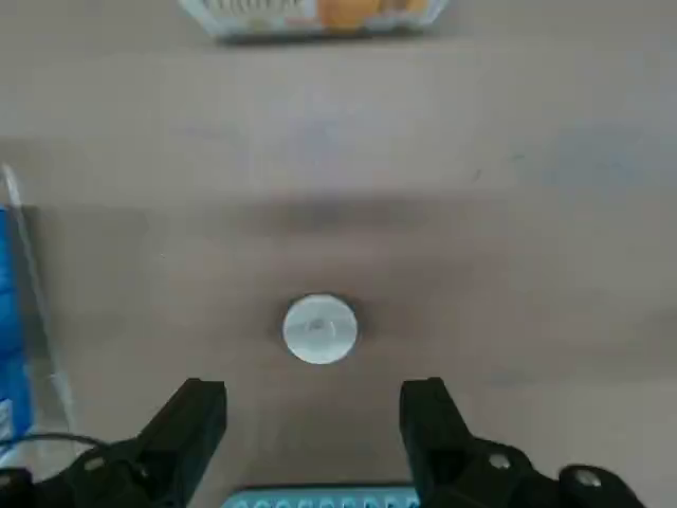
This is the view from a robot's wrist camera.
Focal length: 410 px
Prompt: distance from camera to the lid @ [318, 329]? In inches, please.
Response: 14 inches, roughly.

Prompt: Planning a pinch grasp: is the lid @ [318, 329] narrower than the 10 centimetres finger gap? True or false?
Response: True.

